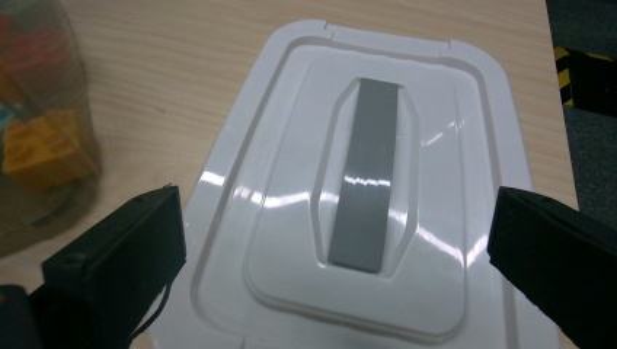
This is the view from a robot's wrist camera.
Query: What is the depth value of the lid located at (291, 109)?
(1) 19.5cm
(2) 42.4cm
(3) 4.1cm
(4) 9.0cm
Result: 1
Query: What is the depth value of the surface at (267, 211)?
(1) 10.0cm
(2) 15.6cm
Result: 2
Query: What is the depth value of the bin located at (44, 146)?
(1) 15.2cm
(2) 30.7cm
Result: 1
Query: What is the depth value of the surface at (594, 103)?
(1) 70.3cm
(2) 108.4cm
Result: 2
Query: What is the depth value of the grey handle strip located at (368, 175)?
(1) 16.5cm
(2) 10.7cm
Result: 1
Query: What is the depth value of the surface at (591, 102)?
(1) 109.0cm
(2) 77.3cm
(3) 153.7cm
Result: 1
